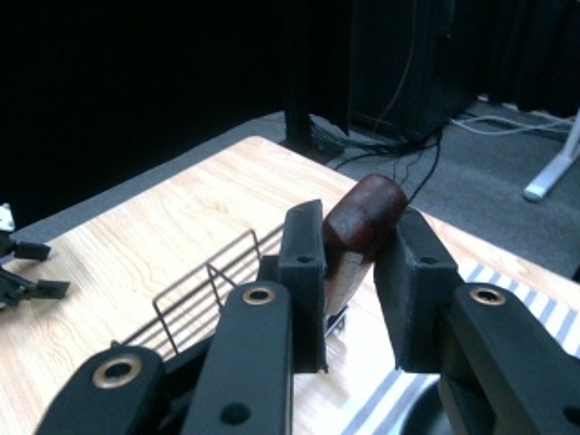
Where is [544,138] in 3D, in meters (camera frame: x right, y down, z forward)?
(1.229, -0.381, 1.825)

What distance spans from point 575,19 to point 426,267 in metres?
2.197

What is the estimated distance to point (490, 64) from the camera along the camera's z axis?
2.005m

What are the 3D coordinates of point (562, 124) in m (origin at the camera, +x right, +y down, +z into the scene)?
(1.379, -0.473, 1.904)

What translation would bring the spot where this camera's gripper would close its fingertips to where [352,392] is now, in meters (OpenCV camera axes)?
(0.050, 0.174, 0.291)

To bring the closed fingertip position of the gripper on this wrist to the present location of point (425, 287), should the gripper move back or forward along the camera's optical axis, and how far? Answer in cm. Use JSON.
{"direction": "back", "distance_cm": 3.7}

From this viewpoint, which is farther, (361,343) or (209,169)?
(209,169)

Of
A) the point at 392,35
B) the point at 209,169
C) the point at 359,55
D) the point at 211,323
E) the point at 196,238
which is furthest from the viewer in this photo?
the point at 359,55

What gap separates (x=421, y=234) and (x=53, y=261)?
63.9 cm

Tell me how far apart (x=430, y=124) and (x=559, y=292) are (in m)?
1.447

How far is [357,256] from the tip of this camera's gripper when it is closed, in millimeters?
24

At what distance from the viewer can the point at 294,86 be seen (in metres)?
1.620

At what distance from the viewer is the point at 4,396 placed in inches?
17.42

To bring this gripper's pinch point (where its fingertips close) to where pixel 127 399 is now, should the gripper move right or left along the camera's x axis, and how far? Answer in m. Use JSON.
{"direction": "left", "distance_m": 0.036}

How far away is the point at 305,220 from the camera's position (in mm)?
93

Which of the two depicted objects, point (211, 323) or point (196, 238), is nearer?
point (211, 323)

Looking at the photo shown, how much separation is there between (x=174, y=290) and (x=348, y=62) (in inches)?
57.01

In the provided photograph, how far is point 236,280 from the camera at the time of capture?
53.5 centimetres

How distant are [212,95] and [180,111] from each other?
5.70 inches

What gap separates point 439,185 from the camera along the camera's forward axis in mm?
1623

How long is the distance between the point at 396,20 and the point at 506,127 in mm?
857

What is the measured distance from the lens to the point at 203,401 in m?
0.049

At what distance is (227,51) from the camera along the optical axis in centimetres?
142.8

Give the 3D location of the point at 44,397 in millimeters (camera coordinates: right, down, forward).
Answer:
(-262, 193, 434)

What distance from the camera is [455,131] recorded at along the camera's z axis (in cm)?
194.5

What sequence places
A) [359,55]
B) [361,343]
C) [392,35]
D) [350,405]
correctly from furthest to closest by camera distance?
[359,55]
[392,35]
[361,343]
[350,405]

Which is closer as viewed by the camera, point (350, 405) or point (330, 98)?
point (350, 405)
